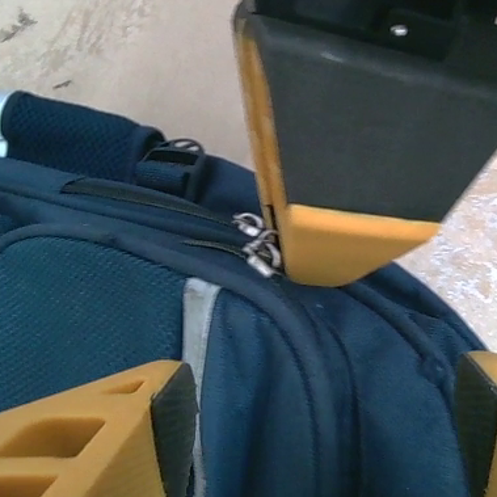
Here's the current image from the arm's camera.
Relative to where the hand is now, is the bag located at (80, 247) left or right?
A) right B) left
B)
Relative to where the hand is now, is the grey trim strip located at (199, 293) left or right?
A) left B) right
A)
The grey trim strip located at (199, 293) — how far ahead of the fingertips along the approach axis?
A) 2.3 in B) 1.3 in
A)
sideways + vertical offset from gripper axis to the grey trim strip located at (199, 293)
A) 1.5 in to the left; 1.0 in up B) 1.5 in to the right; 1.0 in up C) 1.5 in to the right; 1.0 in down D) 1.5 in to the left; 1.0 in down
D)
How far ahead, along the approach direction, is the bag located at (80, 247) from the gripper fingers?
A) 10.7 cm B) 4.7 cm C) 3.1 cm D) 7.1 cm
D)
